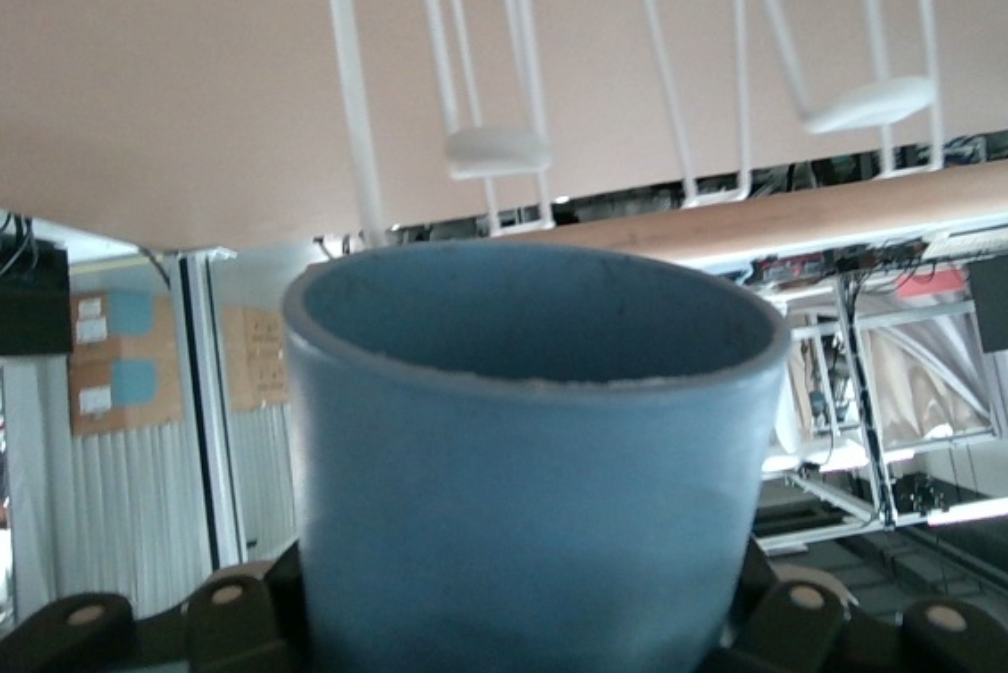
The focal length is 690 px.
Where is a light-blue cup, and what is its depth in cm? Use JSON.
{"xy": [532, 425], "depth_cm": 7.5}
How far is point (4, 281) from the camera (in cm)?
69.1
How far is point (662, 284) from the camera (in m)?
0.129
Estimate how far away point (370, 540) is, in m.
0.084
